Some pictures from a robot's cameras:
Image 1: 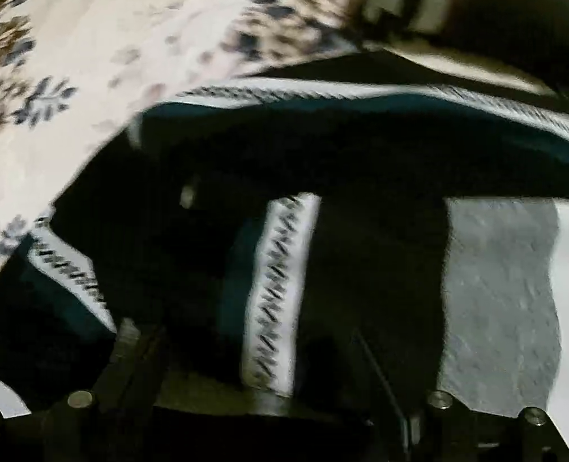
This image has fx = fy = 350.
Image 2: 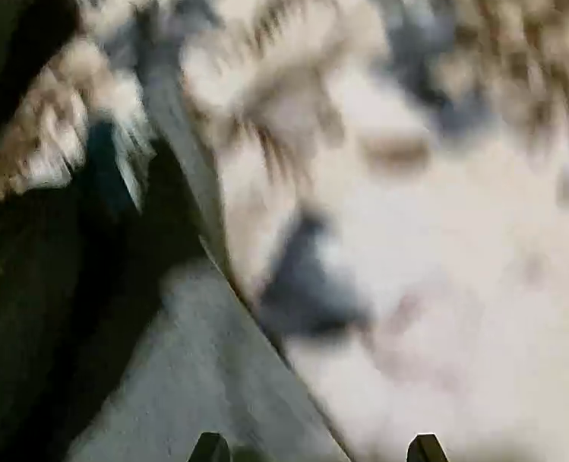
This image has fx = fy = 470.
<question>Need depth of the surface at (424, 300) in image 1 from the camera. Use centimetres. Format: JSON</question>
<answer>{"result_cm": 13.0}</answer>
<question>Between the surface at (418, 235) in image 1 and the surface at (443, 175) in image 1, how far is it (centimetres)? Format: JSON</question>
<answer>{"result_cm": 3.3}</answer>
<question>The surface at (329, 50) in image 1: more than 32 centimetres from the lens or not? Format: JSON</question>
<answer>{"result": false}</answer>
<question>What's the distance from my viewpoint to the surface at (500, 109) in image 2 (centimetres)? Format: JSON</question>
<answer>{"result_cm": 17.8}</answer>
